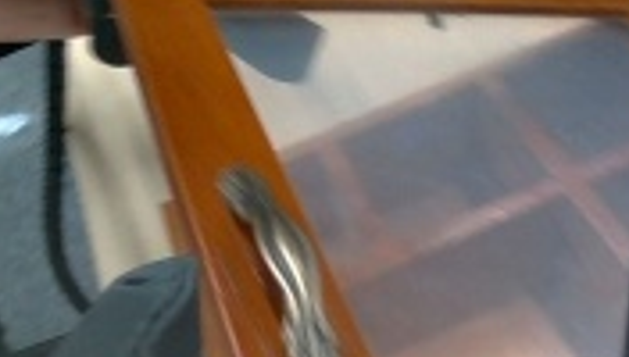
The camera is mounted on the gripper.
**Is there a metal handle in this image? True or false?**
True.

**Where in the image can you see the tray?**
Not visible.

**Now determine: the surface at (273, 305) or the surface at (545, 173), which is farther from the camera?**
The surface at (545, 173).

